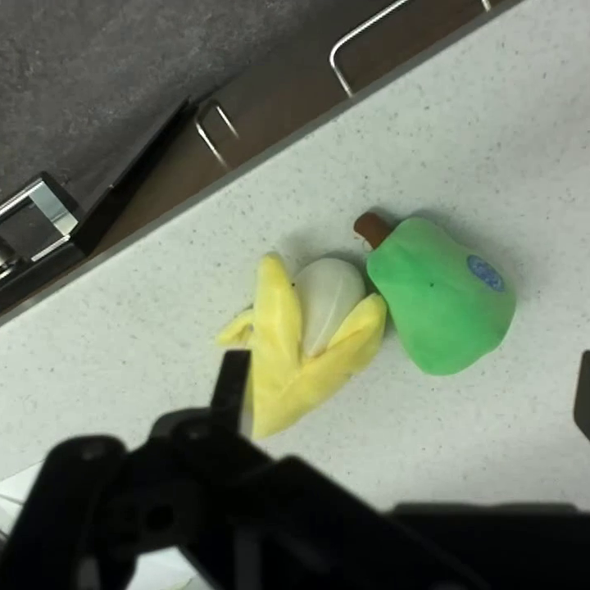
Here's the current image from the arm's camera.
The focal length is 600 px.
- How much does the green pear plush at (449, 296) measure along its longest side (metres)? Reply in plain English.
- It measures roughly 0.082 m.
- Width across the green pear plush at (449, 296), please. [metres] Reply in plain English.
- Around 0.055 m across.
